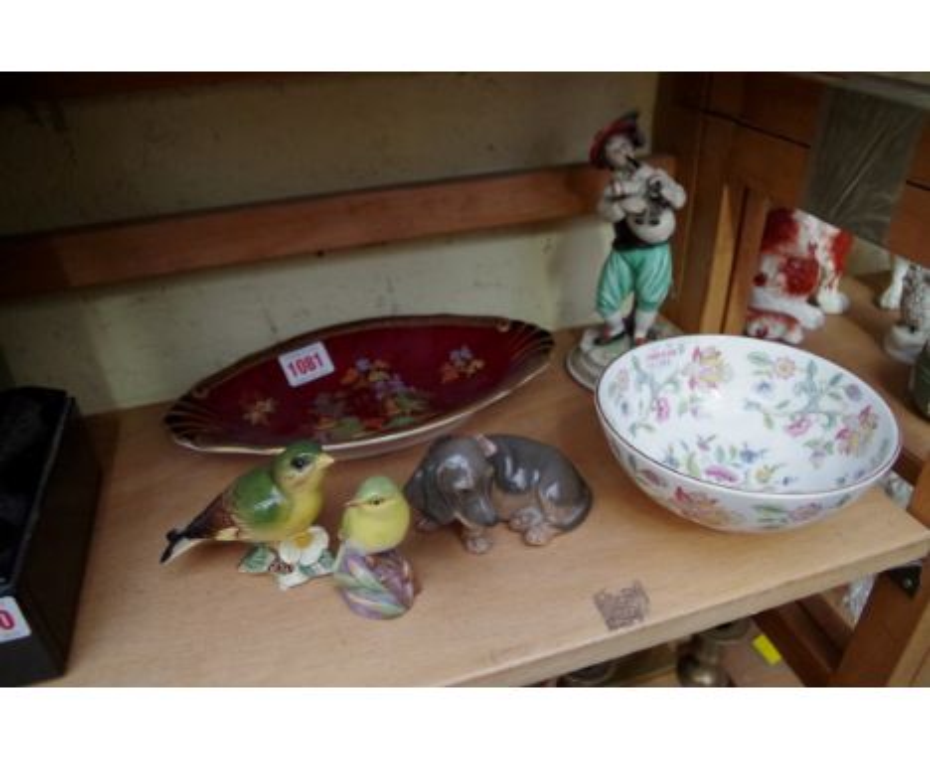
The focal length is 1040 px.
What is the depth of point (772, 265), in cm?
72.7
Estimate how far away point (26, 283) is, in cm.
61.9
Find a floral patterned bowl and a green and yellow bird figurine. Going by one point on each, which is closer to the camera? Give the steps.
Floral patterned bowl: pixel (744, 432), depth ~ 64.2 cm
Green and yellow bird figurine: pixel (269, 515), depth ~ 52.8 cm
Compare the depths: 52.8 < 64.2
Closer: green and yellow bird figurine
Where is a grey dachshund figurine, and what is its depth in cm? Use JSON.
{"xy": [497, 489], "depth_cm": 57.2}
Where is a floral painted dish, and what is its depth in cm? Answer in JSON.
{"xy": [360, 384], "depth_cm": 69.2}
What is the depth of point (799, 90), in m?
0.59
